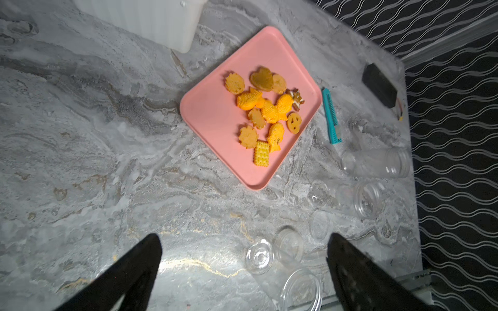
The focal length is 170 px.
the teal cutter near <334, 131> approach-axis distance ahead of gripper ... 35.7 cm
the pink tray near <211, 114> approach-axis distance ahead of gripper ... 25.4 cm
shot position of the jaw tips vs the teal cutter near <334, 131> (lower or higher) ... lower
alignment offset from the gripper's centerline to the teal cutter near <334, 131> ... right: 23.2 cm, down: 8.0 cm
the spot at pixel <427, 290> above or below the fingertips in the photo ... below
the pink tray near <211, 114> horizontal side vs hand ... left
